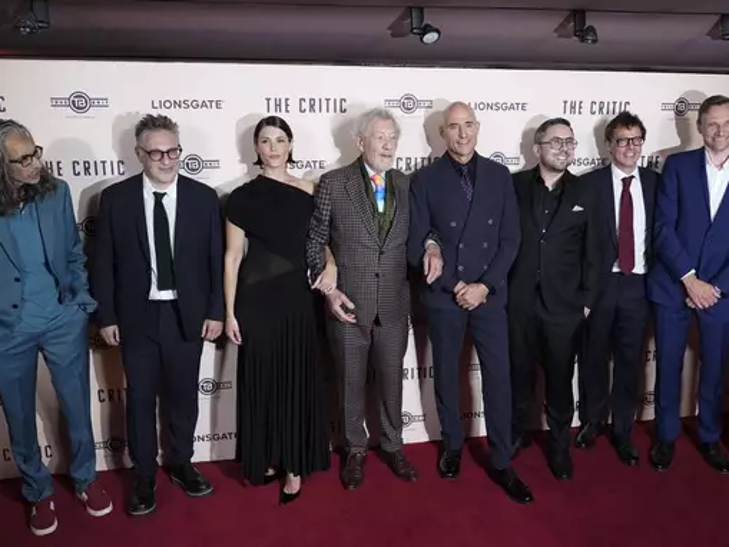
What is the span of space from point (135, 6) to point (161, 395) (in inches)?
94.8

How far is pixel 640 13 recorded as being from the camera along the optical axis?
4448mm

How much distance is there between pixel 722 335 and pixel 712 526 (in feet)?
3.07

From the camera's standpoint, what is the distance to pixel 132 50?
14.6 ft

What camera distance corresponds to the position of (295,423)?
10.2 feet

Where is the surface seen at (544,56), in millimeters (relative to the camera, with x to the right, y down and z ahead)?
(1342, -1613, 4748)

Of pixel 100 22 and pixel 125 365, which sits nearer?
pixel 125 365

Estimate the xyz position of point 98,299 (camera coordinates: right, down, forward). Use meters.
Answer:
(-1.20, 0.12, 3.00)

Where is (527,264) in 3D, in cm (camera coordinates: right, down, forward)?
(80, -5, 313)

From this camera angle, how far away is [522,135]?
11.7 ft

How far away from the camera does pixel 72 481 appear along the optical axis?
3.45 metres

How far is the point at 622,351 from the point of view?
3424 mm

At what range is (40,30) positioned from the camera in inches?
163

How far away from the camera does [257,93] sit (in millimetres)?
3309

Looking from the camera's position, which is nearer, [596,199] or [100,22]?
[596,199]

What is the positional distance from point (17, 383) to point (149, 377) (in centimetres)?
54

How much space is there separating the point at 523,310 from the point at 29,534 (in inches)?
99.4

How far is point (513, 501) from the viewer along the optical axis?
313cm

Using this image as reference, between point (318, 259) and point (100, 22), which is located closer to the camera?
point (318, 259)

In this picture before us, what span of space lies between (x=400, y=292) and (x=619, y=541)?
1487mm

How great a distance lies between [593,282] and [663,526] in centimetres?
117
